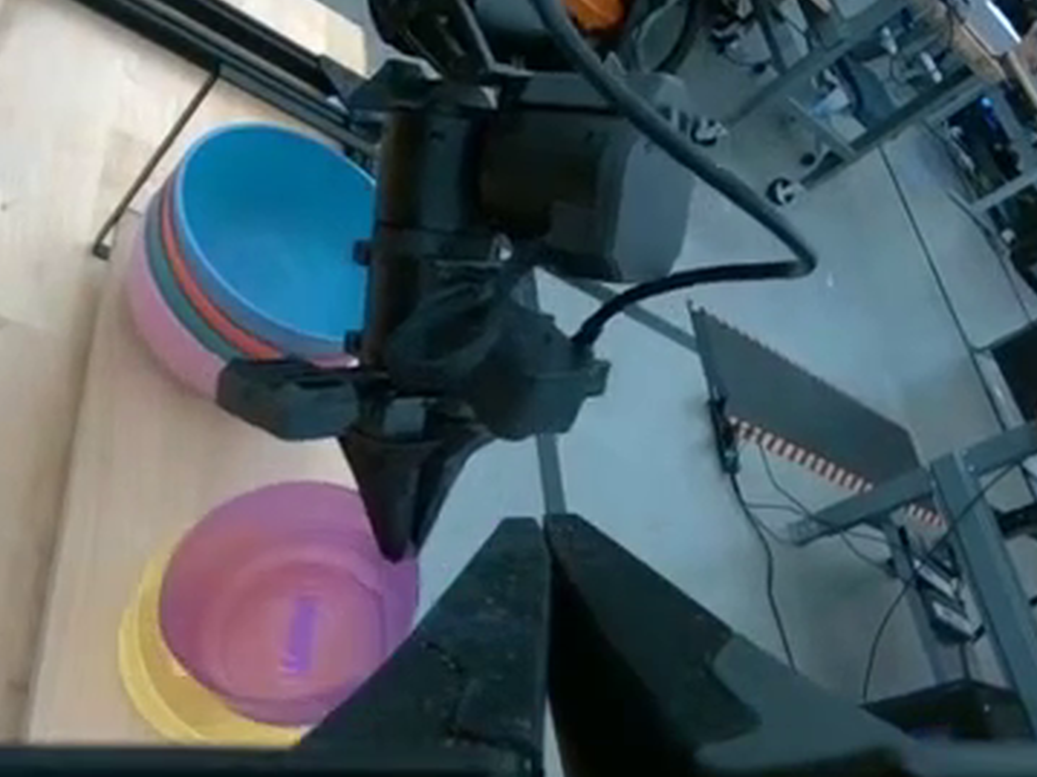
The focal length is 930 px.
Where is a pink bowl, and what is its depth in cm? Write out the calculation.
Location: (287, 605)
Opposite edges: (197, 677), (367, 525)
Span in pixels = √((367 - 197)² + (677 - 525)²) = 228 px
Real span ≈ 10.3 cm
Distance from the camera = focal length · real span / span in pixels = 930 · 10.3 / 228 = 42.0 cm
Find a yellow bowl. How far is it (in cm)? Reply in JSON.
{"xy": [160, 688], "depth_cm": 47.2}
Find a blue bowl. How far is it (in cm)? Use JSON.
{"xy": [275, 200], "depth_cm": 57.1}
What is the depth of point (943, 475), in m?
2.498
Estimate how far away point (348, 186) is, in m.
0.569
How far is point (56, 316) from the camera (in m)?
0.588
